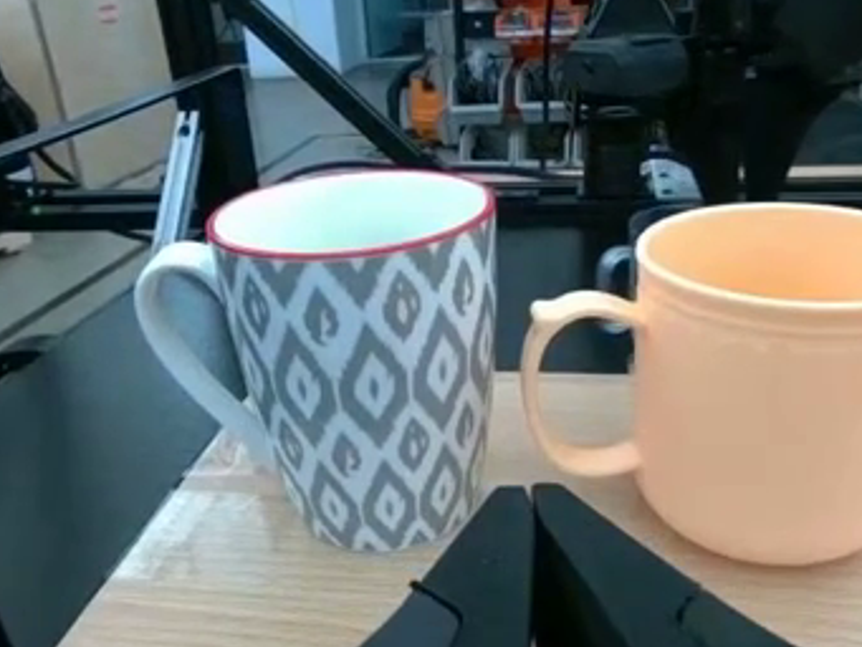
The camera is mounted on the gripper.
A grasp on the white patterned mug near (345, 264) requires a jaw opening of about 10.5 centimeters.
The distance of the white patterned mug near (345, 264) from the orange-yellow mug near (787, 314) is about 10.8 centimeters.
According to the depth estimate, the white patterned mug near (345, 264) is 20.6 centimeters from the camera.
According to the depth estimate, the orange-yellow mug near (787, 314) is 19.5 centimeters from the camera.
